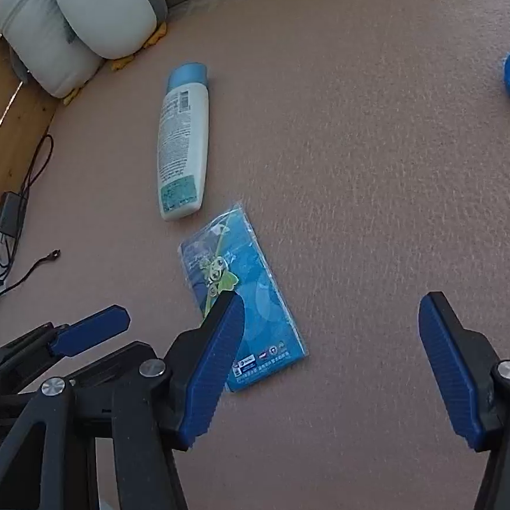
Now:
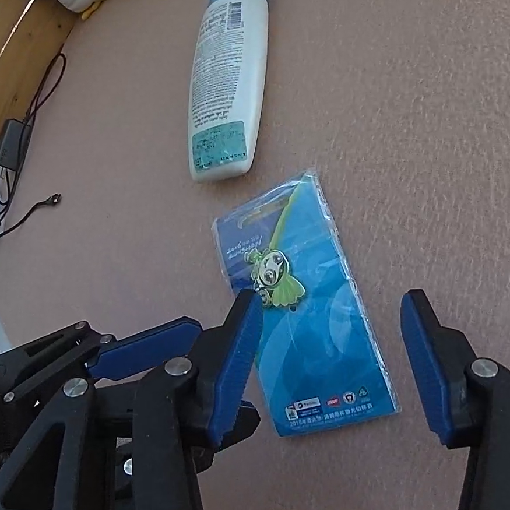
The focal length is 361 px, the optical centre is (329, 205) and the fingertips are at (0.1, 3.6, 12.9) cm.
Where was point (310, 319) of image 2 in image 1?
[243, 299]
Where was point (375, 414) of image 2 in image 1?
[291, 358]
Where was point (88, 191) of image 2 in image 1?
[79, 245]
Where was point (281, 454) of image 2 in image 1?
[234, 409]
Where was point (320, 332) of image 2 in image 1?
[251, 307]
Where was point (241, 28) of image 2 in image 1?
[188, 110]
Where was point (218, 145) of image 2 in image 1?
[178, 192]
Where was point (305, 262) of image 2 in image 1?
[237, 261]
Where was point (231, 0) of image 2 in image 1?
[181, 90]
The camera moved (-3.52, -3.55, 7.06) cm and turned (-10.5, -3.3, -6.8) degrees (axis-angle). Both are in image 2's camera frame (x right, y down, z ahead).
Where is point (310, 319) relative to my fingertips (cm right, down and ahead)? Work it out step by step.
Match in image 1: (243, 299)
Lens distortion: small
Corrected for the turn = (243, 299) rotated by (10.5, 3.3, 6.8) degrees = (261, 221)
Shift in y = 221 - 319 = -98 px
Pixels from centre = 221 - 205 = 16 px
Depth = (focal length * move down - pixels from centre * move ahead) / shift = (361 * (-3.55) - 16 * 7.06) / (-98) = (-1281.55 - 112.96) / (-98) = -1394.51 / (-98) = 14.2 cm
Right of the camera ≈ -0.8 cm
Down from the camera ≈ 4.7 cm
From the fingertips = (right, down, depth) - fingertips = (-0.8, 4.7, 14.2) - (0.1, 3.6, 12.9) = (-0.9, 1.1, 1.3) cm
Would the fingertips close on that exact spot? maybe
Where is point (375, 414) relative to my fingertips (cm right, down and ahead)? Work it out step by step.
Match in image 1: (291, 358)
Lens distortion: too large to triangulate
Estimated depth ≈ 12.3 cm
Right of the camera ≈ 1.8 cm
Down from the camera ≈ 8.1 cm
From the fingertips = (right, down, depth) - fingertips = (1.8, 8.1, 12.3) - (0.1, 3.6, 12.9) = (1.7, 4.5, -0.6) cm
Would the fingertips close on that exact spot? no
